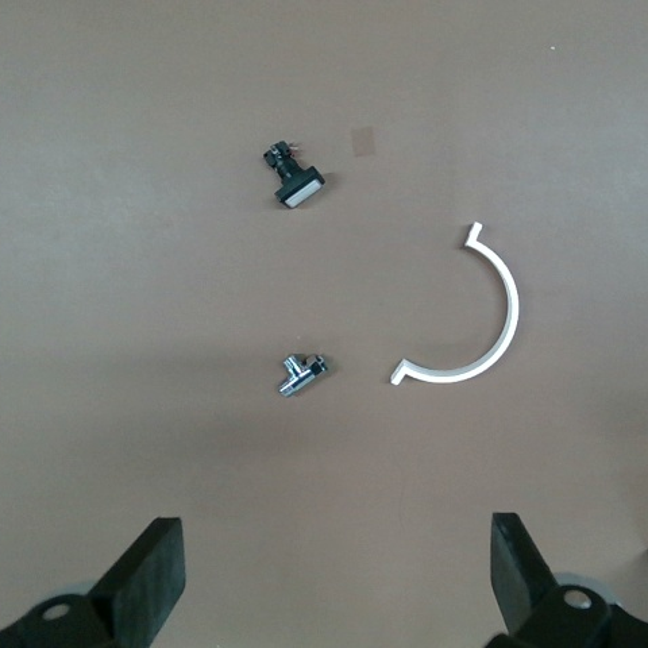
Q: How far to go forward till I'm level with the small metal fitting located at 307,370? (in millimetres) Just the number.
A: 413
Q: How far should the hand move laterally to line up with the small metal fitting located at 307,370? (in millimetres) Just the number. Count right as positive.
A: -63
